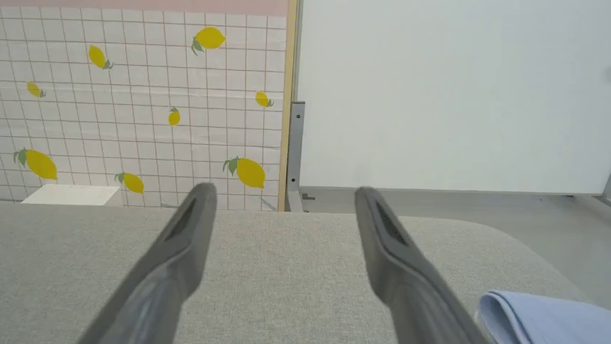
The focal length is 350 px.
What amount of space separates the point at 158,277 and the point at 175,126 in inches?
36.18

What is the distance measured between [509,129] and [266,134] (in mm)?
824

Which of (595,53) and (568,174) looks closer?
(595,53)

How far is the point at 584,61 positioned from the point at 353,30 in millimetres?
743

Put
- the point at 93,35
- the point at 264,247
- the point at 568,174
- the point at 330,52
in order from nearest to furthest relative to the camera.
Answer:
1. the point at 264,247
2. the point at 93,35
3. the point at 330,52
4. the point at 568,174

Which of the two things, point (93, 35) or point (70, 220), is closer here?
point (70, 220)

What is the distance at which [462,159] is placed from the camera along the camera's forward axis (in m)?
1.243

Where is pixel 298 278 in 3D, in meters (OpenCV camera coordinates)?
(-0.008, 0.107, 0.357)

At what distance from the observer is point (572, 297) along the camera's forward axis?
1.338ft

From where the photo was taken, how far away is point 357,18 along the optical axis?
1023mm

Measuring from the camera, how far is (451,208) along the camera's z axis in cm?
125.0

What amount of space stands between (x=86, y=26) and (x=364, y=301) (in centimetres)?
88.1

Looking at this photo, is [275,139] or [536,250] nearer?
[275,139]

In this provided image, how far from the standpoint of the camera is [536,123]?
1.214 metres

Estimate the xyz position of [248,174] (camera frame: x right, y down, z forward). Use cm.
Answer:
(-16.3, 0.9, 99.4)

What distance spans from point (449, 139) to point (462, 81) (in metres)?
0.190

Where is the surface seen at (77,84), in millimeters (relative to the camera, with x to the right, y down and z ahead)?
(-587, -224, 846)

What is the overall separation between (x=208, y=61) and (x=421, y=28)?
630mm

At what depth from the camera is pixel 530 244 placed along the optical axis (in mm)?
1116

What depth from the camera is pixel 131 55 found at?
833 mm

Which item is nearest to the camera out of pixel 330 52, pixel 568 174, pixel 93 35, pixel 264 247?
pixel 264 247

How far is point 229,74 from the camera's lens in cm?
87.8

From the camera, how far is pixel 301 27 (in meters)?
1.015
